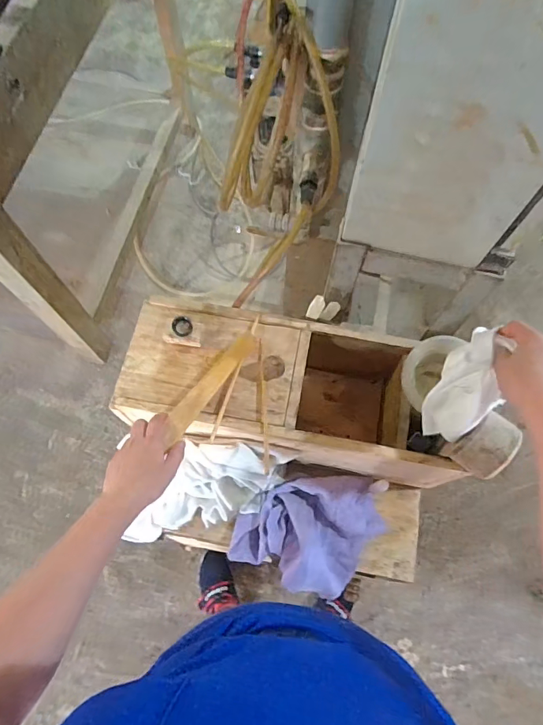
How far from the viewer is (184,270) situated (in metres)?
1.643

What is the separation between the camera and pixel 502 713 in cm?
110.3

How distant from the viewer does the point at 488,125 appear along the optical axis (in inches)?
14.16

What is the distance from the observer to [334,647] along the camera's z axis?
1.201 feet

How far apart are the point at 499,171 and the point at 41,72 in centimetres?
93.2

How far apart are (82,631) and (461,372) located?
121.0 cm

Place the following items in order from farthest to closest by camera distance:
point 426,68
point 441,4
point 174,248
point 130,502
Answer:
1. point 174,248
2. point 130,502
3. point 426,68
4. point 441,4

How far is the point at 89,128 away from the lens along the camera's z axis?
5.620 ft

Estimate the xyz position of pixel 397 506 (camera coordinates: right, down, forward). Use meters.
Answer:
(0.221, 0.254, 0.760)

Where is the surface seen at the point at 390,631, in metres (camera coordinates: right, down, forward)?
(0.326, 0.736, 1.182)

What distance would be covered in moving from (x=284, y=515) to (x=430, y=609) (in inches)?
30.84

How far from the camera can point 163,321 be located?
0.687 metres

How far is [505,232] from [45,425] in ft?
4.480

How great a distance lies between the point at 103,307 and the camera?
1.443 metres

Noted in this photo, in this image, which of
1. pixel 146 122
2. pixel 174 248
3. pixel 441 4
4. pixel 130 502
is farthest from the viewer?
pixel 146 122

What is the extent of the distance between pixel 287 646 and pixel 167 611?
1003mm

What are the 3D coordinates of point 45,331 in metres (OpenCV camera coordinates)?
(-0.753, -0.103, 1.441)

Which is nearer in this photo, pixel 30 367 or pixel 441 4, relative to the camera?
pixel 441 4

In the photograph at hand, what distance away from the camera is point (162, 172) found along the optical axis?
1610 millimetres

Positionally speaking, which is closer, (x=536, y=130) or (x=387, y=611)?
(x=536, y=130)

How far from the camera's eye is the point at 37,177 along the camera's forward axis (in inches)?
61.50

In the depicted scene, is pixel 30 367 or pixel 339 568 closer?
pixel 339 568

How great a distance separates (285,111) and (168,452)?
45.6 cm
